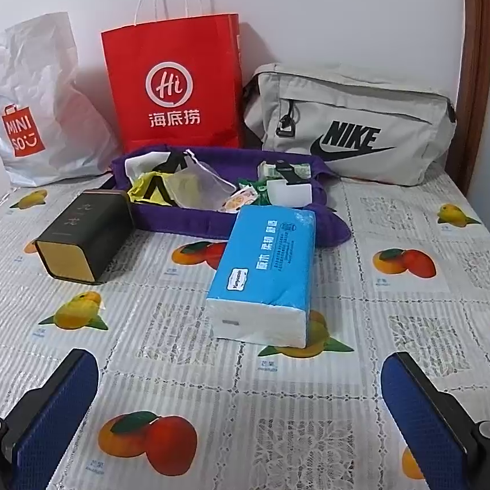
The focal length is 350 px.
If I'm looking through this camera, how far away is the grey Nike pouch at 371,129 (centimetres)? 52.4 centimetres
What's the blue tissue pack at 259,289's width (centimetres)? 8.6 centimetres
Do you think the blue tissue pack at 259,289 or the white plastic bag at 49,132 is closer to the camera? the blue tissue pack
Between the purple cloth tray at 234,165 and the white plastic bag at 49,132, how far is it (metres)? 0.340 metres
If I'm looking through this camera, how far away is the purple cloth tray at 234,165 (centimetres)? 60.8 centimetres
